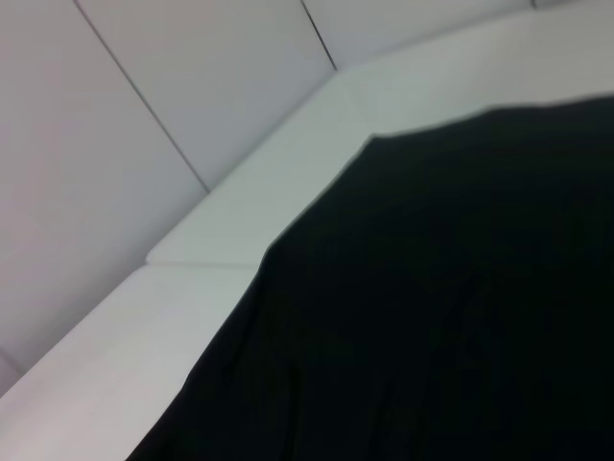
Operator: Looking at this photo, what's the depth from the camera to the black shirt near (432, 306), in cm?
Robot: That's 45.4 centimeters.
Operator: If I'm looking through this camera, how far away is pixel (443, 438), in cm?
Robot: 35.4 centimeters, roughly.
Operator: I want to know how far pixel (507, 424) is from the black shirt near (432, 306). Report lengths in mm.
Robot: approx 127 millimeters
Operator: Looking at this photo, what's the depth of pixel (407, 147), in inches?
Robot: Its depth is about 28.2 inches.
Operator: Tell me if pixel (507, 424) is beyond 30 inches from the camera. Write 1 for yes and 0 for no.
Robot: 0
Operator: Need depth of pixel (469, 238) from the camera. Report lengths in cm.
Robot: Approximately 50.1 centimeters.
